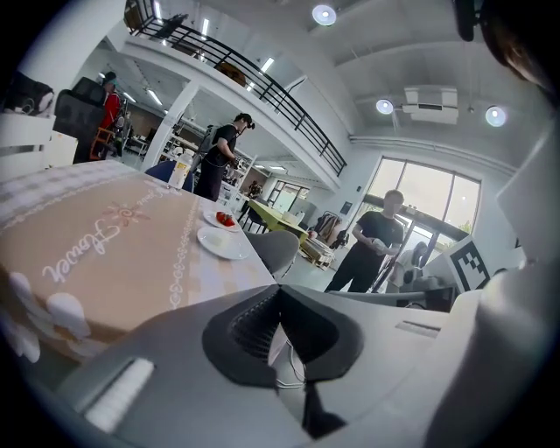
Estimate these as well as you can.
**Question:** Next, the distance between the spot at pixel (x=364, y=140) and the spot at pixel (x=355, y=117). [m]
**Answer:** roughly 0.950 meters

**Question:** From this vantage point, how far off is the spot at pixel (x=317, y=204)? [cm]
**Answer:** The depth is 499.3 centimeters.

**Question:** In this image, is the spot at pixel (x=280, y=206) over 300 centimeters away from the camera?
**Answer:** yes

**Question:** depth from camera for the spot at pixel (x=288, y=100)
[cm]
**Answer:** Maybe 285.6 centimeters.

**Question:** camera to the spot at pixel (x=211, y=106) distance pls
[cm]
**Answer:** About 245.1 centimeters.

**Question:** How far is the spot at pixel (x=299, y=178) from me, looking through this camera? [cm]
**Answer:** I'd estimate 546.4 centimeters.

